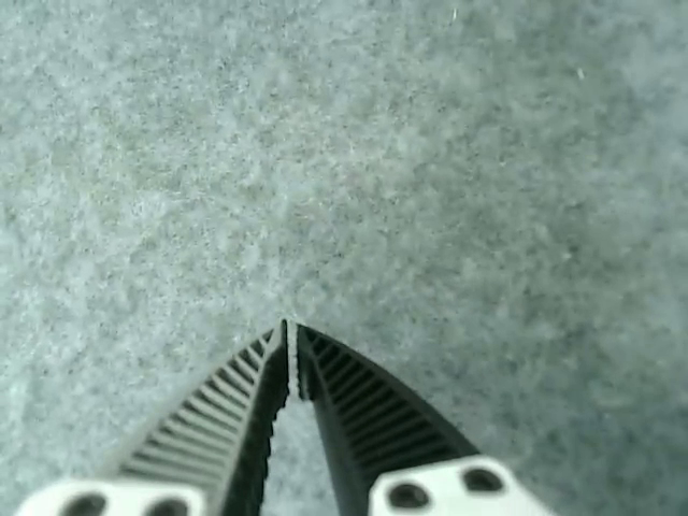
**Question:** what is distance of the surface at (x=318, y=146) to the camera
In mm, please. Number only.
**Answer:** 154

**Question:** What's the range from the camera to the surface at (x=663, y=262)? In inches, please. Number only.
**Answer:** 4.9

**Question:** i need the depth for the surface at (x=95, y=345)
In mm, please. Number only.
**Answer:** 164

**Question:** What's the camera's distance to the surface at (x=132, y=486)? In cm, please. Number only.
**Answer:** 7.3

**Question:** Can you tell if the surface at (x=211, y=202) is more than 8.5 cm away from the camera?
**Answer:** yes

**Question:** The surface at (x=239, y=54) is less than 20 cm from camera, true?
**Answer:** yes

